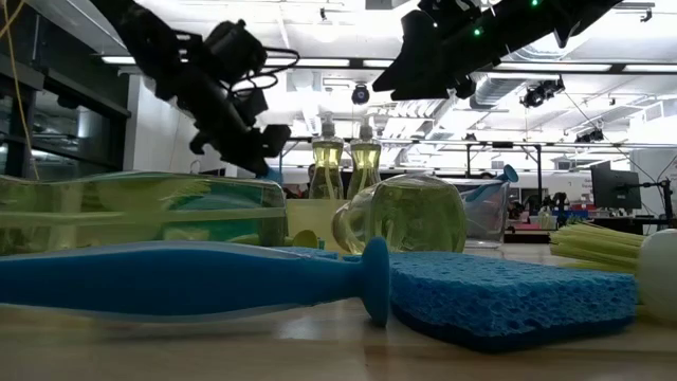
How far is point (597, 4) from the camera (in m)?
0.354
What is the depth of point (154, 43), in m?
0.427
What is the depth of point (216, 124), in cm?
48.0
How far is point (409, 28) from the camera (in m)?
0.357
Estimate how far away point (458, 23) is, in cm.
39.8
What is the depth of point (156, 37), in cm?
42.8
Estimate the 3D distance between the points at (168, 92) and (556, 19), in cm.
44.8
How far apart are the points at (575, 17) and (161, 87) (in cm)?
47.6
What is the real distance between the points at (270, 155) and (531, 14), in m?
0.351
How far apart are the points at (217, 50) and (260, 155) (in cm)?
15.0
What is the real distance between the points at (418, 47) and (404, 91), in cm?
13.8
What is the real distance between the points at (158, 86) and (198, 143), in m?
0.127
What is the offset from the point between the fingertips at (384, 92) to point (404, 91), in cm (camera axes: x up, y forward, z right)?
0.5, 1.4, 3.0
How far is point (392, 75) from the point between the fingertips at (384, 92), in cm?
5.2
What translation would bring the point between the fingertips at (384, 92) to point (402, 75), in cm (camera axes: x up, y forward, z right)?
0.4, -5.9, 1.4
